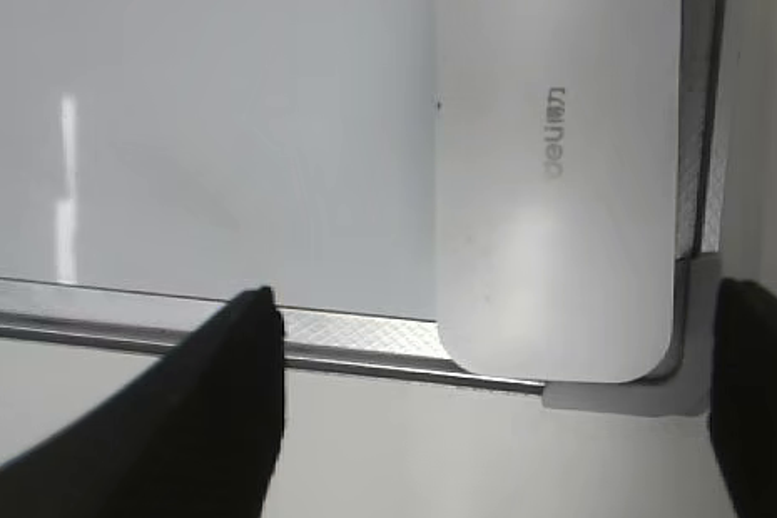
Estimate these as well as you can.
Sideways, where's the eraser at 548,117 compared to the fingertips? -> 1.7 centimeters right.
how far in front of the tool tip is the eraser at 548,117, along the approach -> 10.7 centimeters.
